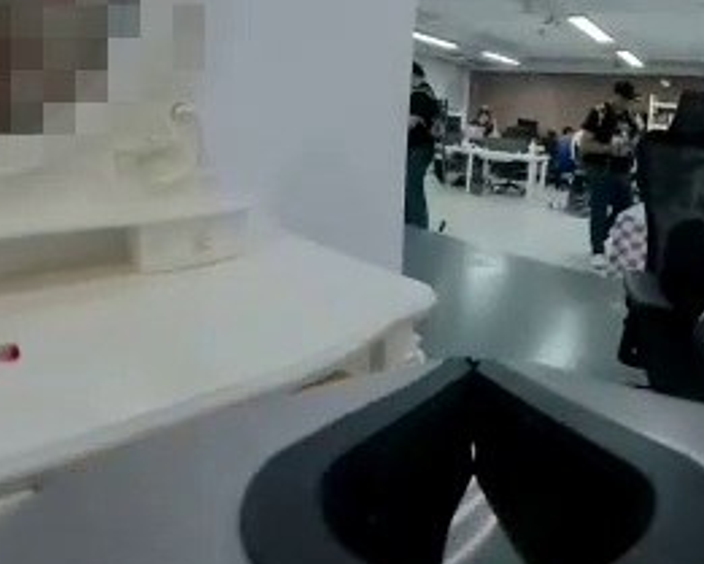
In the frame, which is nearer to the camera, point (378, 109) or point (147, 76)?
point (147, 76)

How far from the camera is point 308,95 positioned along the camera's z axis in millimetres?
824

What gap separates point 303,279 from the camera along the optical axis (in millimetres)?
626

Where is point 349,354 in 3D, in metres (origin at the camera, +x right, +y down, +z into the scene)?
(-0.004, 0.080, 0.471)

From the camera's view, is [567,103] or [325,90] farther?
[567,103]

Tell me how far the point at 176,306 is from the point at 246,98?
42.1cm

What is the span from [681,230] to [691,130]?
0.322m

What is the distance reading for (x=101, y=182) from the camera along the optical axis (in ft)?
2.029

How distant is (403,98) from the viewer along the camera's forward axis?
101.6 cm

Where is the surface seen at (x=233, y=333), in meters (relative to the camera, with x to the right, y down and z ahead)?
(-0.133, 0.059, 0.484)

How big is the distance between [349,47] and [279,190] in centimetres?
36.8

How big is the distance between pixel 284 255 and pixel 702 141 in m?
1.206

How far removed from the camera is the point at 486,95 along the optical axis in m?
4.986

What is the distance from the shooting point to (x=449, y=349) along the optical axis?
71.78 inches

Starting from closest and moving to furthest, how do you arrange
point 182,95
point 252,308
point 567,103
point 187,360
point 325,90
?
point 187,360 → point 252,308 → point 182,95 → point 325,90 → point 567,103

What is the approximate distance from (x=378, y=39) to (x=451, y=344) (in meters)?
1.368

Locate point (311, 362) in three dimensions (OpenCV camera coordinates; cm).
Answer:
(-4.2, 8.2, 44.0)

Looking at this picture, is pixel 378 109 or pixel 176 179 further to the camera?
pixel 378 109

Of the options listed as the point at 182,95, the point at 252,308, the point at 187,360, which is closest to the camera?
the point at 187,360

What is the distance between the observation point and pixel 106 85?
56.8 cm

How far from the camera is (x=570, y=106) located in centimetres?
454.1

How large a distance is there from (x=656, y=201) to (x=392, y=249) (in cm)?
82.4

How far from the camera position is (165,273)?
617 millimetres
